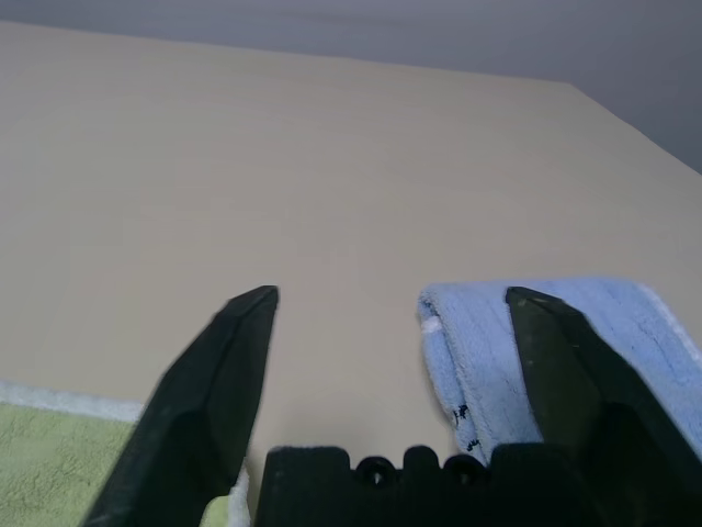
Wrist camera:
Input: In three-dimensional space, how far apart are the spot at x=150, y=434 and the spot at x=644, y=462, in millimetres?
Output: 80 millimetres.
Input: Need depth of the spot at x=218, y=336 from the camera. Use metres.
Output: 0.092 metres.
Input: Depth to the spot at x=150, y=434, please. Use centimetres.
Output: 7.0 centimetres.
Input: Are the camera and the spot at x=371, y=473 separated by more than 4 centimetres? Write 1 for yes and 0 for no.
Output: 1
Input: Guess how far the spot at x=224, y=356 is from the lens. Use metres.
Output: 0.087 metres.
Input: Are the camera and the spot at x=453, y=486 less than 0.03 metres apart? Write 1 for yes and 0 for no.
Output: 0
